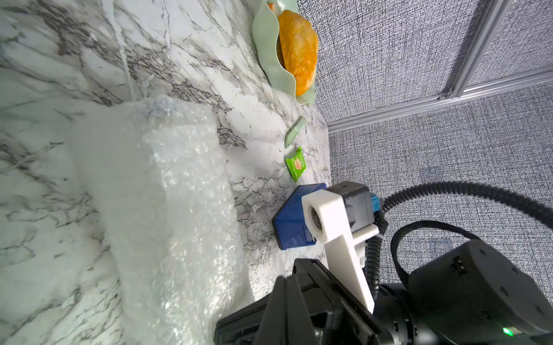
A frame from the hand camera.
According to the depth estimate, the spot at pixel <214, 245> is 130 mm from the camera.
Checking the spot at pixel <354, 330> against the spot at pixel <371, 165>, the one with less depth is the spot at pixel <354, 330>.
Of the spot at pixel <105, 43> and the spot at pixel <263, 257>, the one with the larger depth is the spot at pixel <263, 257>.
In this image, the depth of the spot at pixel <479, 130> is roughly 657 mm.
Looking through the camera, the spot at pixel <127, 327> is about 134 mm away.
